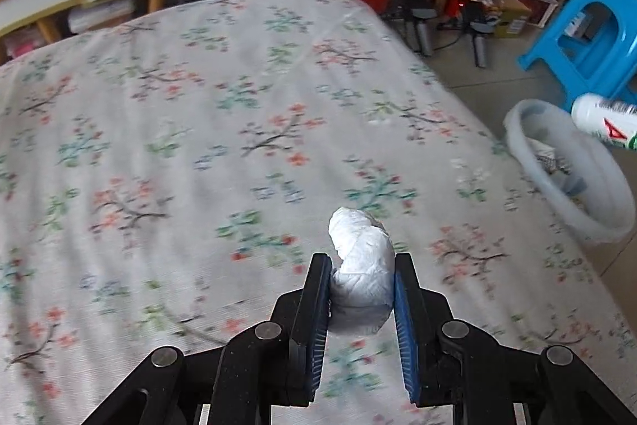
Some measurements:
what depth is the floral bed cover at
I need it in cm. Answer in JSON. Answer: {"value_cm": 20.0}
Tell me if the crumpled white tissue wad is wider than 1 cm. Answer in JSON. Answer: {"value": true}
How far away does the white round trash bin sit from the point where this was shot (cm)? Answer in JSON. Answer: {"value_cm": 25.2}
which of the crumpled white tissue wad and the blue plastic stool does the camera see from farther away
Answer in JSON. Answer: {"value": "blue plastic stool"}
